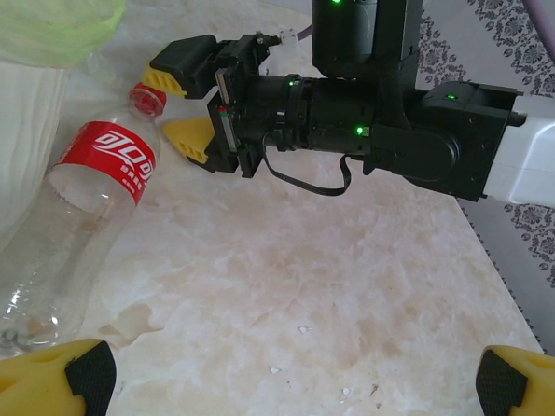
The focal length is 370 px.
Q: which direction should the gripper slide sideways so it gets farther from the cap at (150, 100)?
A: right
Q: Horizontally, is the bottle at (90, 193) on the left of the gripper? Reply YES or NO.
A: YES
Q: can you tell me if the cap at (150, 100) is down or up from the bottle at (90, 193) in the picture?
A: up
